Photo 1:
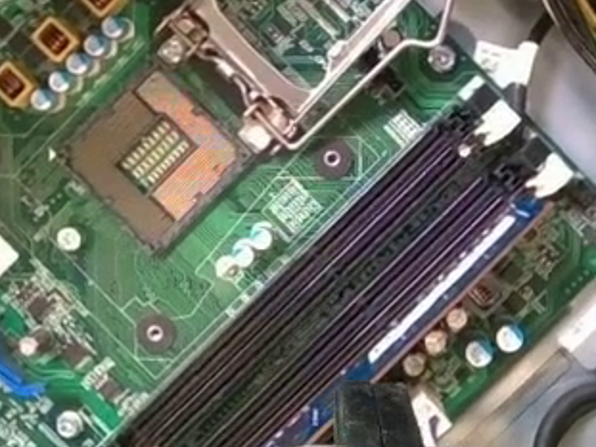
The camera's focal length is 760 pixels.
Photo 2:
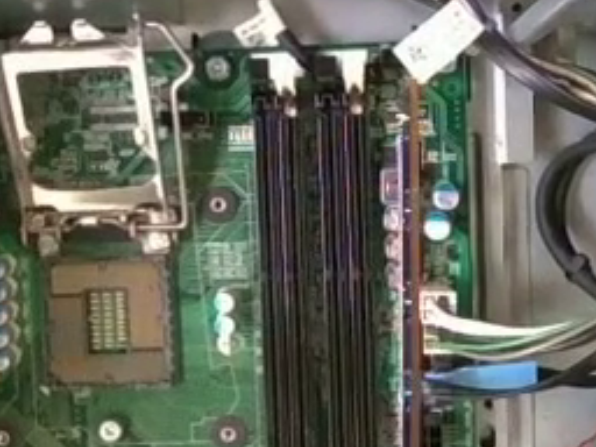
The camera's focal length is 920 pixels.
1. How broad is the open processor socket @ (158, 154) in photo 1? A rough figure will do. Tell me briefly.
About 40 millimeters across.
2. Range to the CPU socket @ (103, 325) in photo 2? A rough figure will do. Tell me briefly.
It's roughly 300 millimeters from the lens.
